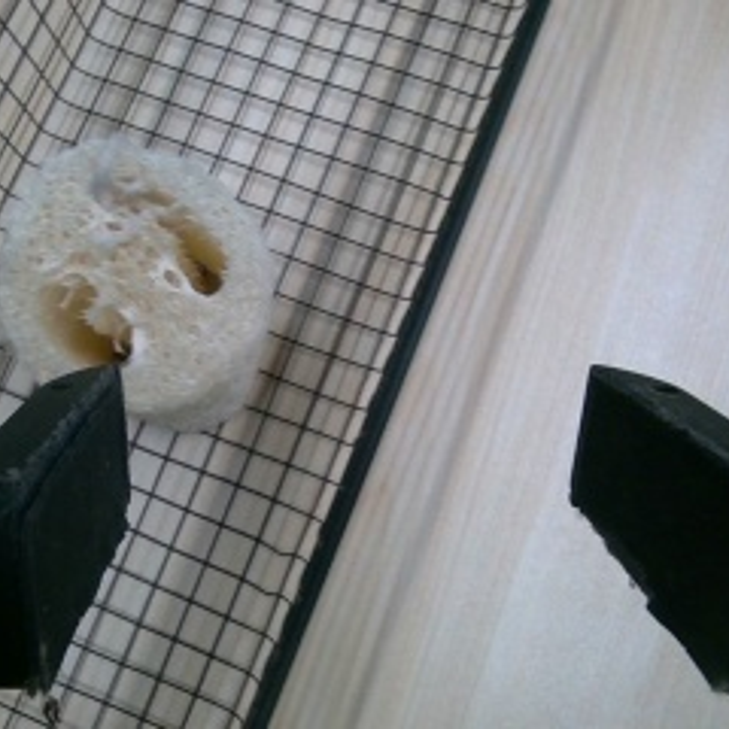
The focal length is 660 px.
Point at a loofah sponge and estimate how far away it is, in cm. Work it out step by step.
Location: (135, 259)
Opposite edges: (7, 241), (265, 321)
Size in pixels = sqrt((265 - 7)^2 + (321 - 241)^2) = 270 px
True size: about 6.0 cm
Distance from the camera = focal length * true size / size in pixels = 660 * 6.0 / 270 = 14.7 cm
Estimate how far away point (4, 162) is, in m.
0.238
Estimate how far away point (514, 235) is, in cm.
22.7
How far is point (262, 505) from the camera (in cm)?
21.6
